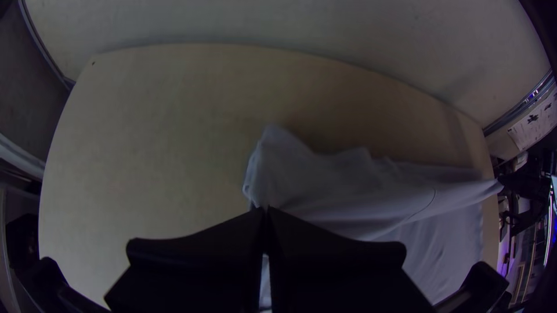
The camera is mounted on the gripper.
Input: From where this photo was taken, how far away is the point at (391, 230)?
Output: Approx. 0.212 meters
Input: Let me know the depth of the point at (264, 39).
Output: Approx. 0.304 meters
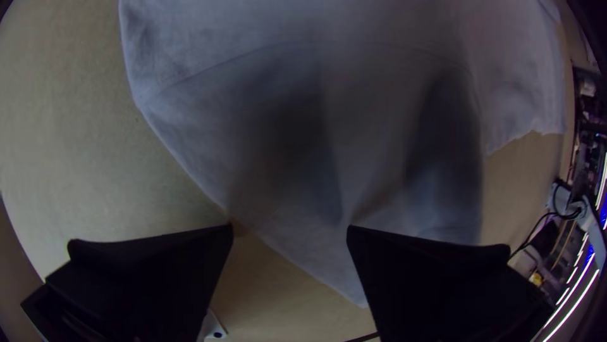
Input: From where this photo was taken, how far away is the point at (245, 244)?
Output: Approx. 0.118 meters
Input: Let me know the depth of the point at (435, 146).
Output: Approx. 0.110 meters
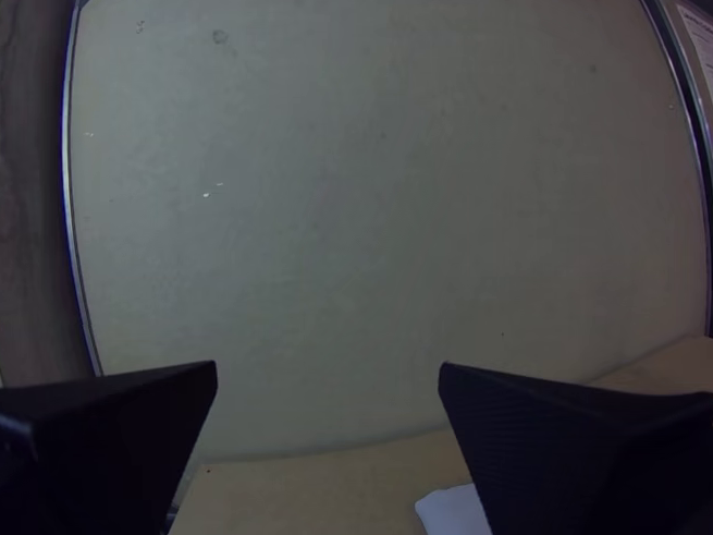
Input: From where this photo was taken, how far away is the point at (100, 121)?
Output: Approx. 0.524 meters
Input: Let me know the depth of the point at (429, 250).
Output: Approx. 0.614 meters
